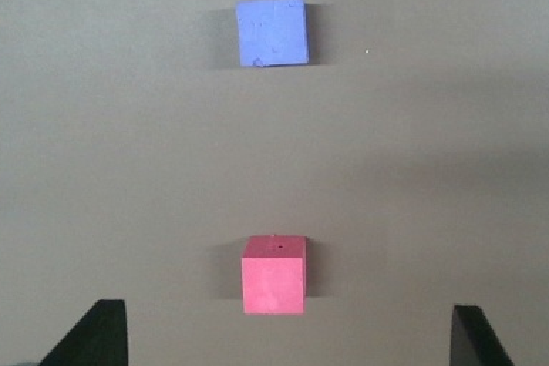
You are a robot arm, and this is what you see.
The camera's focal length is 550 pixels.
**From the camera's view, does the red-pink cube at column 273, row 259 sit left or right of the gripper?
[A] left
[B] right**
A

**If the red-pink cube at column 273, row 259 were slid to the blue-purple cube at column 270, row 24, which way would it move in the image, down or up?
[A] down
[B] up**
B

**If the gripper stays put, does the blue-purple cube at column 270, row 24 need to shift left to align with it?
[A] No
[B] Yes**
A

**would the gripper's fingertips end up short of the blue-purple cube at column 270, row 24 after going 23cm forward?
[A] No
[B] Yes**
B

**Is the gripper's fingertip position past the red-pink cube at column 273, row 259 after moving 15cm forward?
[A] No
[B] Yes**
A

